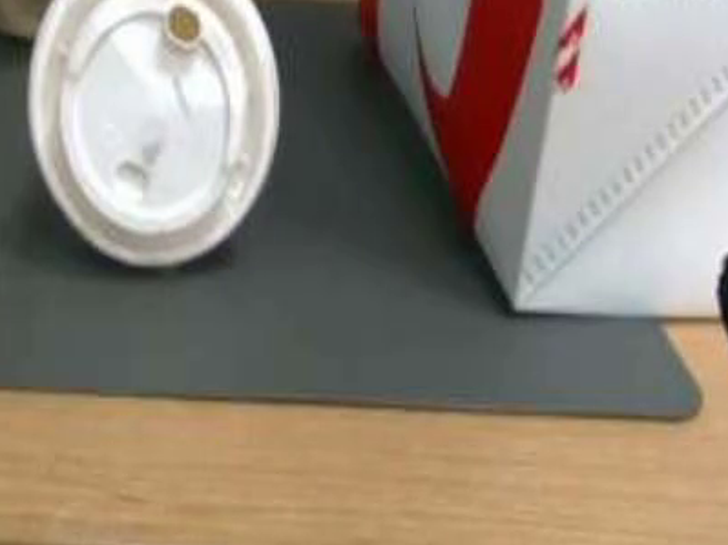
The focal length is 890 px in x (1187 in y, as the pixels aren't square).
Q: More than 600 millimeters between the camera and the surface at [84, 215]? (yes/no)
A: No
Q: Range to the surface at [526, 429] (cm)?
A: 27.7 centimeters
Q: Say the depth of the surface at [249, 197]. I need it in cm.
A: 31.4 centimeters
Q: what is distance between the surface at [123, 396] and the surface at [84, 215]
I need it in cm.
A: 6.3 centimeters
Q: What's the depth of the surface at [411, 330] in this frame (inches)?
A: 12.2 inches
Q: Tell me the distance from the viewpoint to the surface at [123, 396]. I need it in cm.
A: 26.4 centimeters
